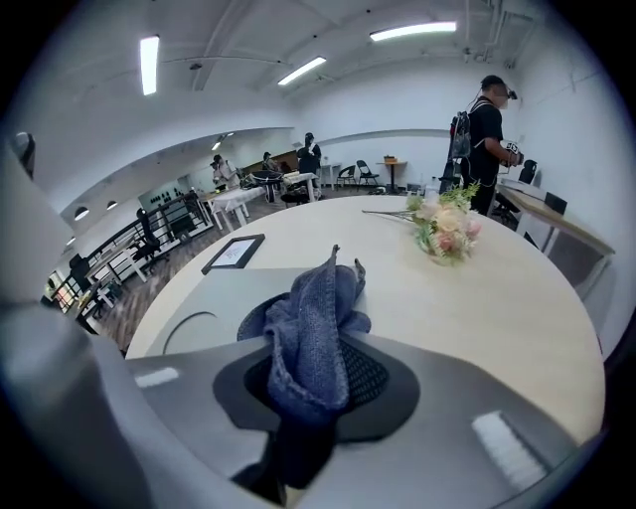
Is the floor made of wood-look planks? Yes, it looks that way.
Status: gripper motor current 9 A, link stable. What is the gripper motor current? The gripper motor current is 9 A.
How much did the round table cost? Can't tell from the photo.
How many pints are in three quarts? There are six pints in three quarts.
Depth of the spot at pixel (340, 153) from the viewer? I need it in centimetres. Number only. 395.1
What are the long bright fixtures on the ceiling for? Lighting the room.
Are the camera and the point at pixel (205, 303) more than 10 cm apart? yes
